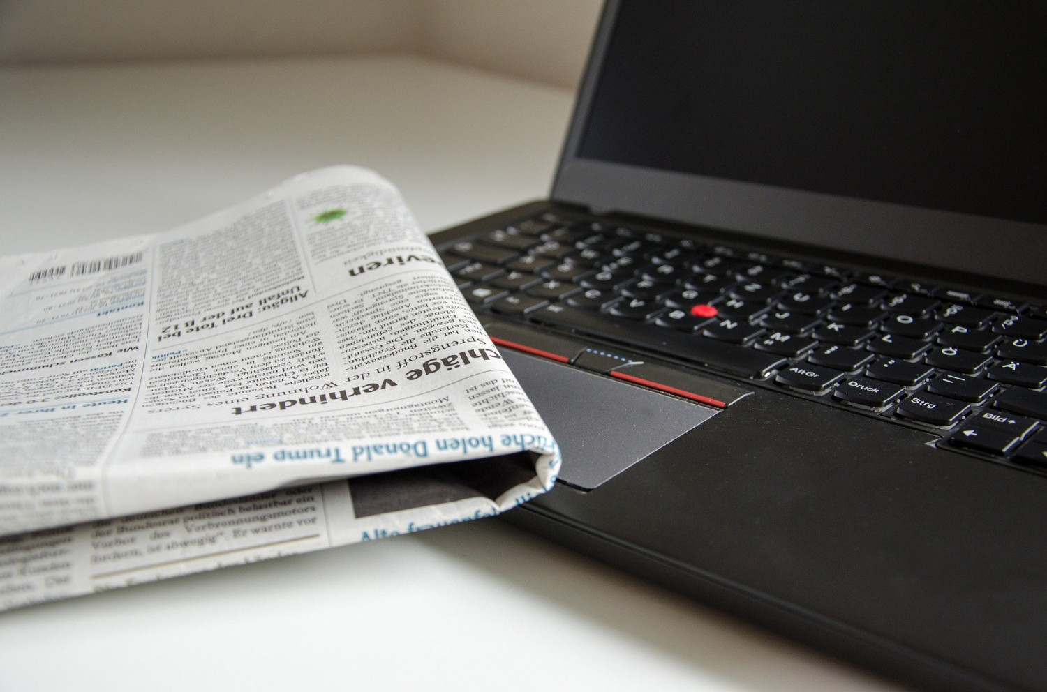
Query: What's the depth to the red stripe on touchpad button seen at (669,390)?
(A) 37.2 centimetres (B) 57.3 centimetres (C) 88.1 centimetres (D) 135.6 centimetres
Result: A
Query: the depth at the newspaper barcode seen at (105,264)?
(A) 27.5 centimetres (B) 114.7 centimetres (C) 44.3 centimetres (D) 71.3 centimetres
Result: C
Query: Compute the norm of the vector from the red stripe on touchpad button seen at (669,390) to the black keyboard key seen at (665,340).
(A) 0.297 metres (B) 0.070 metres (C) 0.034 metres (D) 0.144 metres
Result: C
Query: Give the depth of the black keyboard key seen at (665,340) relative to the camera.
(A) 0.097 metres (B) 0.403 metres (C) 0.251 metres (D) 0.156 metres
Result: B
